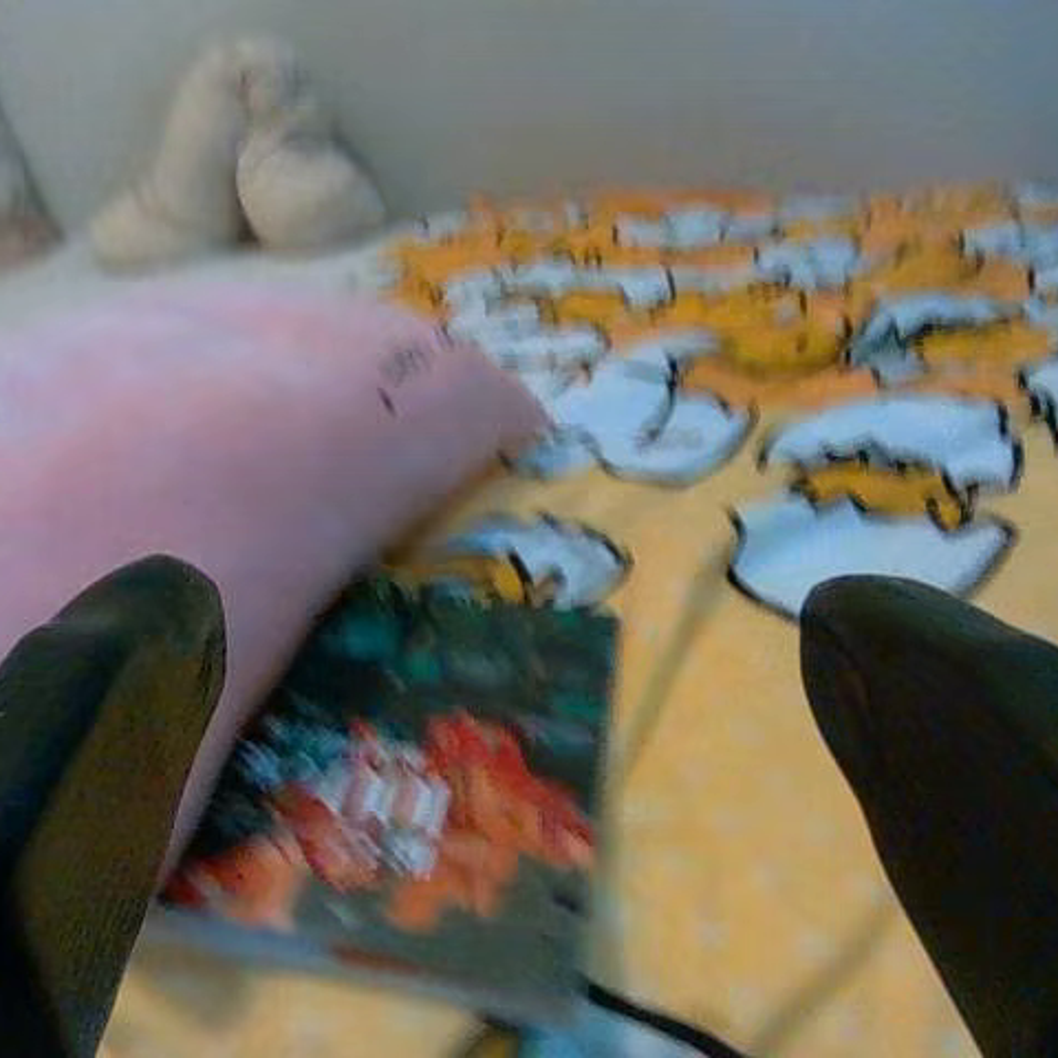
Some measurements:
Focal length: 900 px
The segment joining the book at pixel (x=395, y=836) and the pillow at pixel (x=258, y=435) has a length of 159 mm.
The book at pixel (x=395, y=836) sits 296 mm from the camera.
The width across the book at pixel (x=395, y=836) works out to 132 mm.
